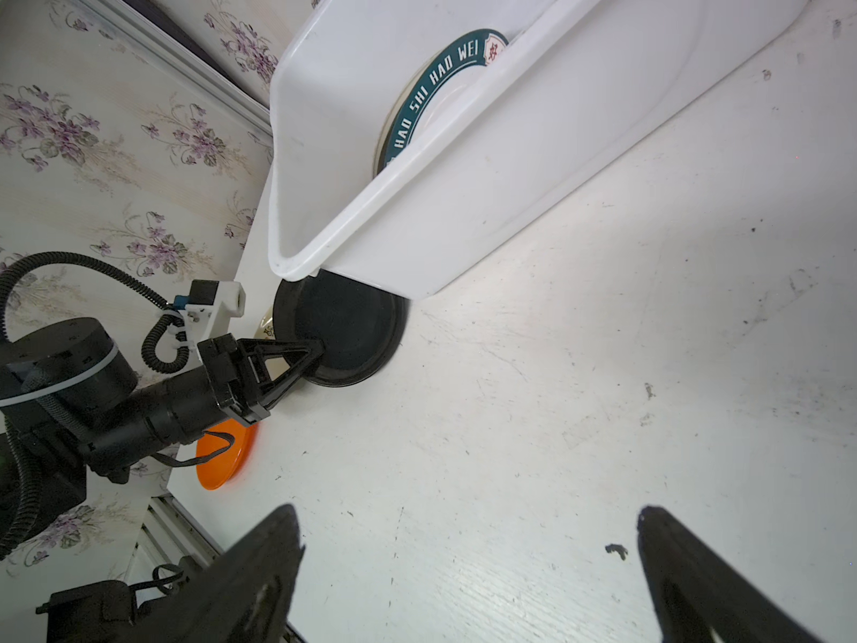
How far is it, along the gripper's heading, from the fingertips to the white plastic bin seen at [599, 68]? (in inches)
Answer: Still 7.2 inches.
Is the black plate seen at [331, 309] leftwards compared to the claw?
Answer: Yes
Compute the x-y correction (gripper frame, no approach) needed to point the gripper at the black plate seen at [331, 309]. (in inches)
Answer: The gripper should go 6.2 inches left and 3.9 inches down.
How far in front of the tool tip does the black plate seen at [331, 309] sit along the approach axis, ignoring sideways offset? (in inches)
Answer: I'd say 13.2 inches.
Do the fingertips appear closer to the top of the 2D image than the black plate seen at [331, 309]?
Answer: No.
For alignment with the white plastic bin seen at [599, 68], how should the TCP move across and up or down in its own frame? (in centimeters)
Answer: It's 8.0 centimeters right and 11.5 centimeters up.
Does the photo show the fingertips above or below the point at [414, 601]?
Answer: In the photo, the fingertips are above the point at [414, 601].
